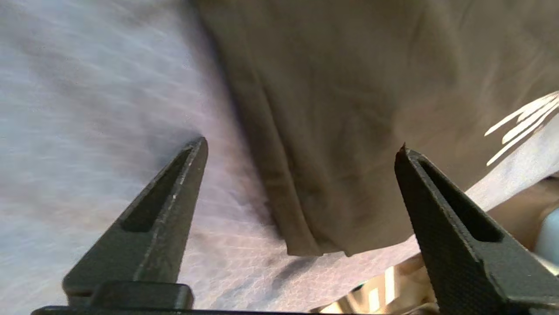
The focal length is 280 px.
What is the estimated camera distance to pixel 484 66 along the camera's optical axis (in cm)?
18.1

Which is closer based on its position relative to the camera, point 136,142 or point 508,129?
point 136,142

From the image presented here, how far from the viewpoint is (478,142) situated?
0.215m

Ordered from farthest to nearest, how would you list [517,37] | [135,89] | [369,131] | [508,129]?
[508,129]
[517,37]
[369,131]
[135,89]

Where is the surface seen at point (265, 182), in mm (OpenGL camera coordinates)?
(-7, -11, -140)

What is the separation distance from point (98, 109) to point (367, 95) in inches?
4.57

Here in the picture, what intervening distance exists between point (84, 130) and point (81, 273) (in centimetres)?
5.2

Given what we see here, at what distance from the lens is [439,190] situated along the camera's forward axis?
3.89 inches

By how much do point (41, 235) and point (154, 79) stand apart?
6.8 cm

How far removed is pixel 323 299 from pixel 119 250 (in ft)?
0.643

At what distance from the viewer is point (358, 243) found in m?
0.176

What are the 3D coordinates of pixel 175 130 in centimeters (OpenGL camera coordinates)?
(-4.0, 1.2, -11.1)

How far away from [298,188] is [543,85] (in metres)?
0.225

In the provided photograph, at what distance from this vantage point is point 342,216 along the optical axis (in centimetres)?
16.2

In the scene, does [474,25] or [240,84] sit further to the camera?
[474,25]

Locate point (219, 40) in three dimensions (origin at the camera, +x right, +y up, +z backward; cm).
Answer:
(-2.2, 4.4, -10.5)

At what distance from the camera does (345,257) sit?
21.1 cm

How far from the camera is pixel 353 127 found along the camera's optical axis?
14.5 cm

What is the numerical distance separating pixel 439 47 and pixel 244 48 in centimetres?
11.3

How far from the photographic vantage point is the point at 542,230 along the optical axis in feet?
3.471

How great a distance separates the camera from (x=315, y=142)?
5.47 inches

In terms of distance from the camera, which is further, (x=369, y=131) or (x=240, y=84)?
(x=369, y=131)

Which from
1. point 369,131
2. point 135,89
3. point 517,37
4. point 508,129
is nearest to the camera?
point 135,89
